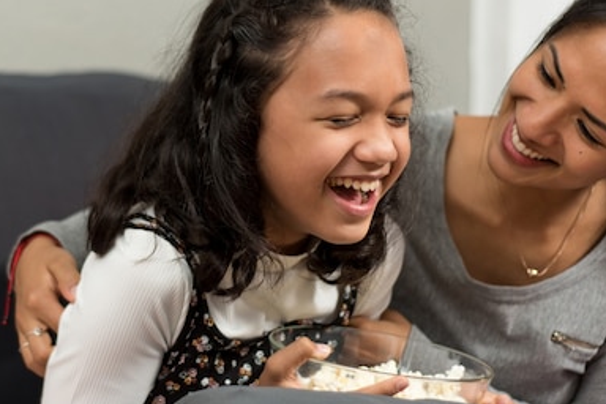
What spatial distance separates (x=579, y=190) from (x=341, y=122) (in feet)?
1.72

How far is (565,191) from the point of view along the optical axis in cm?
158

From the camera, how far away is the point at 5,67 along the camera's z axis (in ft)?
6.21

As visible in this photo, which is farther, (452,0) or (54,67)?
(452,0)

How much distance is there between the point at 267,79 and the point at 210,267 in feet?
0.73

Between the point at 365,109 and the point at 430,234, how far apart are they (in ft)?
1.46

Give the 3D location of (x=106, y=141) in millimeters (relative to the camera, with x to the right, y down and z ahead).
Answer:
(-316, -98, 1755)

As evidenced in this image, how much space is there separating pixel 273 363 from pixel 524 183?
485 mm

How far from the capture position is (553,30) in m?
1.48

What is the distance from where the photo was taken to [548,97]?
1.40 m

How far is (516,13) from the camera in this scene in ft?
8.48

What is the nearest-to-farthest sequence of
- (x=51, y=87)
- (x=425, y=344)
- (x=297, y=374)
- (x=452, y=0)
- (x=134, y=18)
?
(x=297, y=374) < (x=425, y=344) < (x=51, y=87) < (x=134, y=18) < (x=452, y=0)

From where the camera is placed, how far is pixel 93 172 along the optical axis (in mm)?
1708

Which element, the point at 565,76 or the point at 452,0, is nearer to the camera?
the point at 565,76

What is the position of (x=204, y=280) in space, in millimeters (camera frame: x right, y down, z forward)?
(-113, 90, 1255)

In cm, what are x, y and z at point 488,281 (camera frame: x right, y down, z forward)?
(27, 12, 159)

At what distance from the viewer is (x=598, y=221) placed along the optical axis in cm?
160

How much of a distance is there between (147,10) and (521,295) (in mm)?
944

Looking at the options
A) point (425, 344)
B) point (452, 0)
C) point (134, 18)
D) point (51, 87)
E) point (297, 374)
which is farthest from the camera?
point (452, 0)

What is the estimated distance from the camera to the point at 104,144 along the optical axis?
1.75 m

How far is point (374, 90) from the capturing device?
120cm

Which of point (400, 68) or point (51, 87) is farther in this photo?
point (51, 87)
